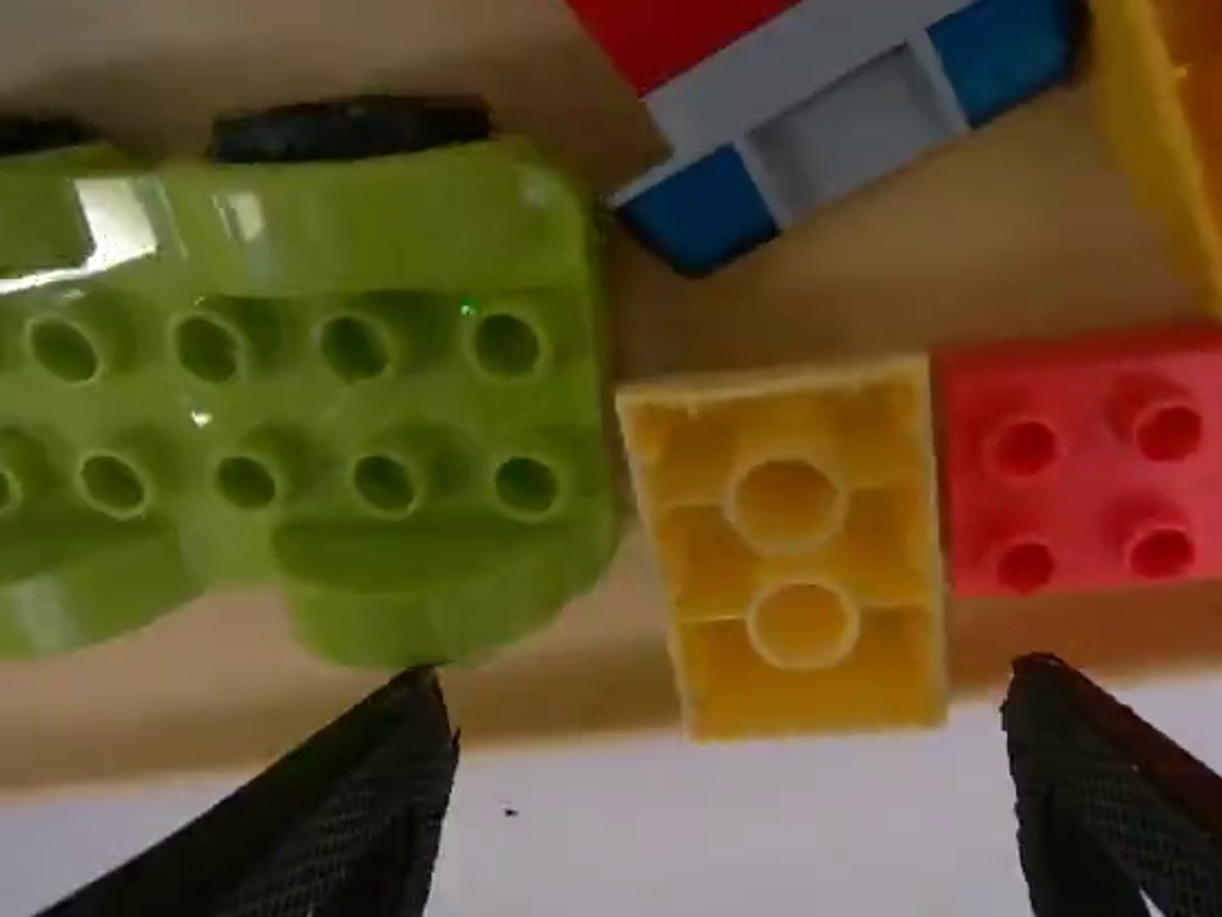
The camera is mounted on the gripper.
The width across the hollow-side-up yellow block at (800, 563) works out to 31 mm.
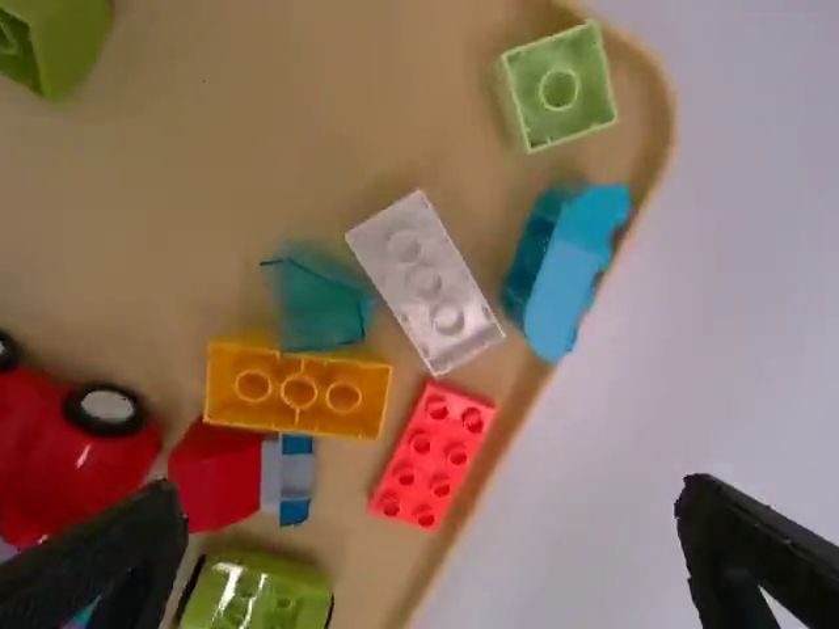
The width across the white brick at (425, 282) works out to 32 mm.
